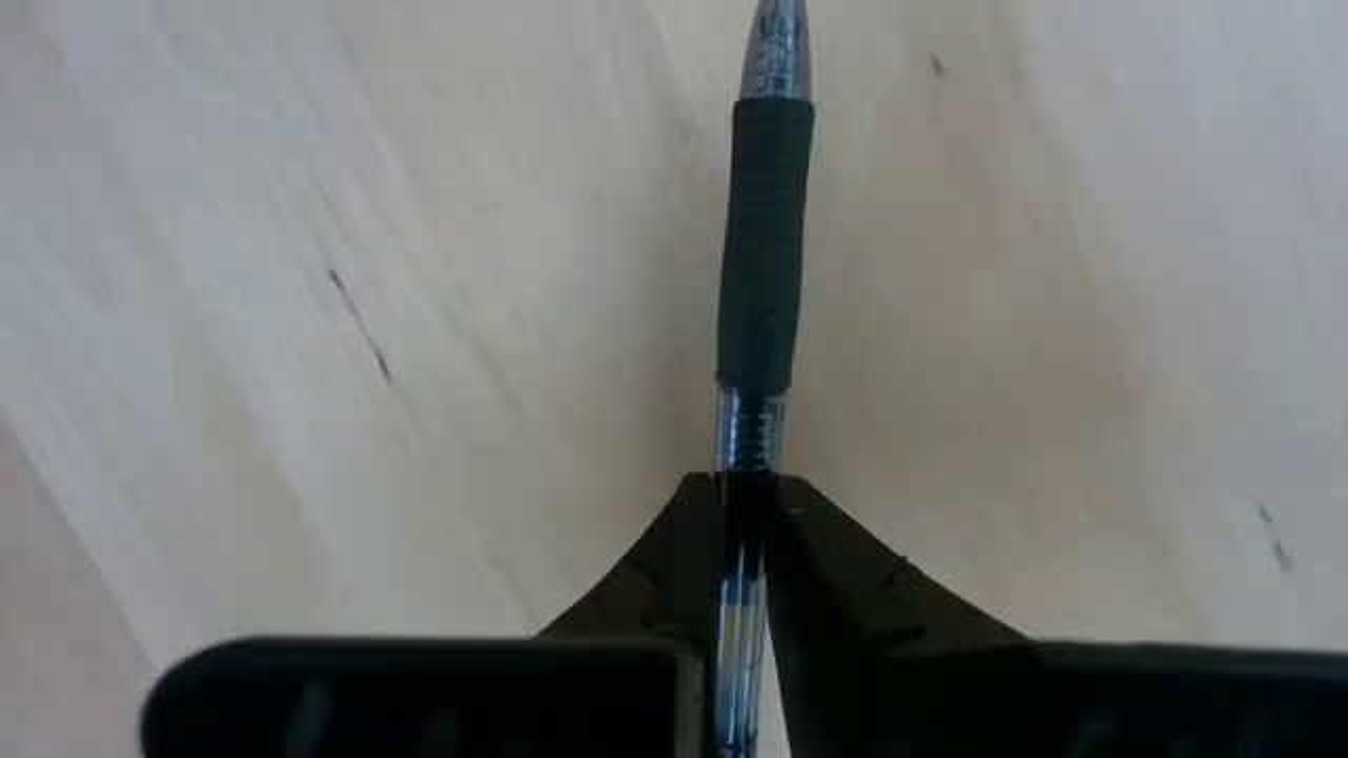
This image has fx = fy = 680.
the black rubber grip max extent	3.9cm
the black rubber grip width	1.0cm
